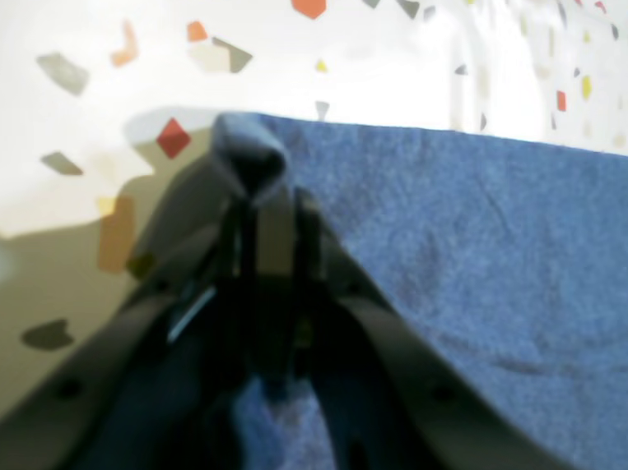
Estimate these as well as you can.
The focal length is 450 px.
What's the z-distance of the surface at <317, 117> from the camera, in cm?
15.3 cm
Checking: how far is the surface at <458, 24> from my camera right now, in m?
0.200 m
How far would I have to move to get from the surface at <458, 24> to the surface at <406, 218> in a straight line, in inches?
3.7 in
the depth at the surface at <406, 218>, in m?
0.164 m
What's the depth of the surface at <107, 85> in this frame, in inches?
4.3 in
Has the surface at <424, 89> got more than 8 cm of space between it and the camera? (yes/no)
Yes
